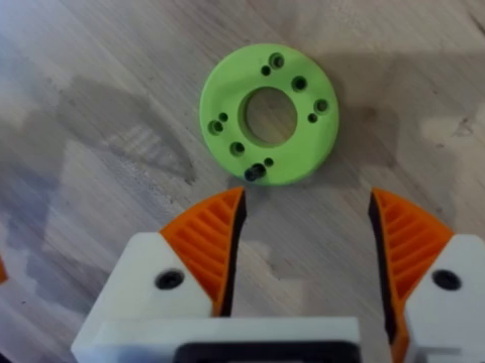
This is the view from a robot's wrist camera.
2 inches of clearance, enough for the lime-green holed disc seen at (x=263, y=66)? Return a boolean. false
How far away from the viewer does the lime-green holed disc seen at (x=263, y=66) sit (inches)? 8.9 inches
